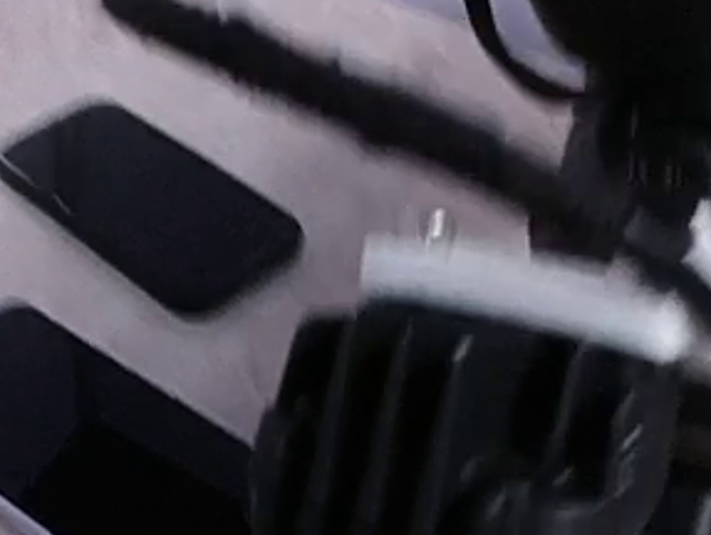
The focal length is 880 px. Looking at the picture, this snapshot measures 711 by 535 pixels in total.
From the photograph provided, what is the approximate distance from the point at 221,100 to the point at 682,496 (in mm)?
403

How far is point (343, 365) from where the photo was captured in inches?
2.97

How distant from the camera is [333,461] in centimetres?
7.3

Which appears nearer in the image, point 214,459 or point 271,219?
point 214,459

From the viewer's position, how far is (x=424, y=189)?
457mm

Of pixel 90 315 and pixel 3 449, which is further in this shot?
pixel 90 315

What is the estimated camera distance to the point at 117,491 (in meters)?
0.28

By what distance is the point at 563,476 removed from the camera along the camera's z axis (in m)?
0.07

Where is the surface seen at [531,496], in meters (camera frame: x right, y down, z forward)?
(0.015, 0.019, 0.071)

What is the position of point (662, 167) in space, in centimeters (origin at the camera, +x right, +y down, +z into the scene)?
(5.9, -2.0, 16.2)

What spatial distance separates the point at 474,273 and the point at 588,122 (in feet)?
0.34

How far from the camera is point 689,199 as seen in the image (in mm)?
156

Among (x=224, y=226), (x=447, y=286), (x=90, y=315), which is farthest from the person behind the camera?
(x=224, y=226)

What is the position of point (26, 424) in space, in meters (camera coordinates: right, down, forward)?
(-0.118, 0.054, 0.295)

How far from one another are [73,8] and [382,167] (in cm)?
25.1

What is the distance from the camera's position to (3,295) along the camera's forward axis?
353mm

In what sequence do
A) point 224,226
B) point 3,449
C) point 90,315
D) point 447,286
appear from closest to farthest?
point 447,286 < point 3,449 < point 90,315 < point 224,226

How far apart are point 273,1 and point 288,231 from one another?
264mm

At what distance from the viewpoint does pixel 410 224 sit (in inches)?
17.05

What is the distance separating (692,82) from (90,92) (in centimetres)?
38.6

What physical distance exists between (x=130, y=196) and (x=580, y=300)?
0.34m

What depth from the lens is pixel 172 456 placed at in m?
0.30
